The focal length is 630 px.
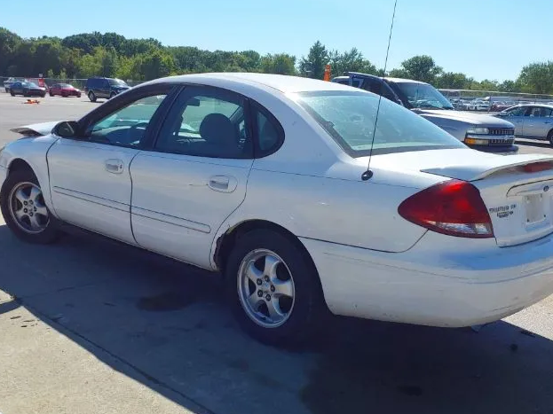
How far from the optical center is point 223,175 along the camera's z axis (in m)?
3.99

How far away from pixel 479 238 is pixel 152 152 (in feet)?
7.98

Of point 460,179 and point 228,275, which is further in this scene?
point 228,275

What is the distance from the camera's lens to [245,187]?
387 cm

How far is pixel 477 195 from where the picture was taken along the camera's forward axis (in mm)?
3220

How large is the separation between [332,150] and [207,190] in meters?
0.92

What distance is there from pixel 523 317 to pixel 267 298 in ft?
6.59

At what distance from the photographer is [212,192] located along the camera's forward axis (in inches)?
159

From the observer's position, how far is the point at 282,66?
75819 mm

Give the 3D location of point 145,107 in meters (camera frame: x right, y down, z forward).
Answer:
(-1.00, -0.76, 4.84)

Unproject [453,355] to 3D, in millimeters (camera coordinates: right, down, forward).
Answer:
(1110, 931, 3861)

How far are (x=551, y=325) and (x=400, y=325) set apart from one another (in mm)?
1111

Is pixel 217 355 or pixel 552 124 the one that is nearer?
pixel 217 355

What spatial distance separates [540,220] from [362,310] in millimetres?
1204

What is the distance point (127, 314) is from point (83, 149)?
1523 millimetres

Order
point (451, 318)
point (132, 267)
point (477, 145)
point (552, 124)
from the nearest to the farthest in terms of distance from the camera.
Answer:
1. point (451, 318)
2. point (132, 267)
3. point (477, 145)
4. point (552, 124)

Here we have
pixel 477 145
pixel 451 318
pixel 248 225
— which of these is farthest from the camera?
pixel 477 145

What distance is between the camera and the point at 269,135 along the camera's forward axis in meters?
3.92

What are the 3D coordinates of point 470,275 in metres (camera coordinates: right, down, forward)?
(0.98, 0.34, 3.10)

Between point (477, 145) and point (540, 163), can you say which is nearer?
point (540, 163)

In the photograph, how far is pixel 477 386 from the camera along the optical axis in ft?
11.3

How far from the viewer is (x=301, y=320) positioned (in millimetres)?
3663

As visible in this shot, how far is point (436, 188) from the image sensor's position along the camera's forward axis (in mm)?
3201
